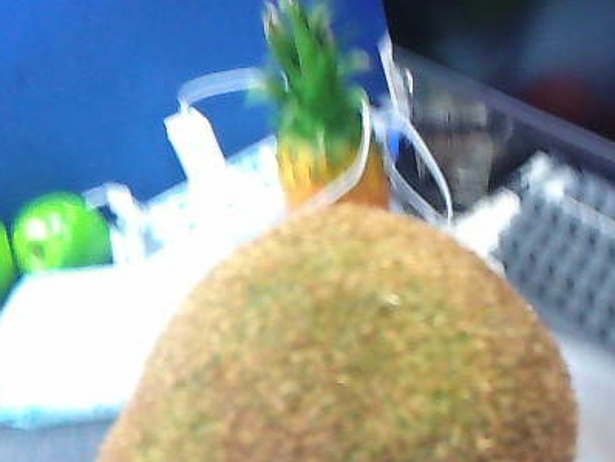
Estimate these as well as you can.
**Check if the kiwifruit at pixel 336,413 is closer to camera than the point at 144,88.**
Yes

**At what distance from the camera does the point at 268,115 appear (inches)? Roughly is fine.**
Roughly 29 in from the viewpoint.

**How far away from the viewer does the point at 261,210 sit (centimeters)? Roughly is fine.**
Close to 69 cm.

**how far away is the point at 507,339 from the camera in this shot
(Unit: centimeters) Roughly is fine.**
Close to 9 cm.

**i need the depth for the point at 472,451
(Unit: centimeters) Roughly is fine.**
About 8 cm from the camera.

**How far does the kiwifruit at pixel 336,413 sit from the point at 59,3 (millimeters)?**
Around 593 mm.

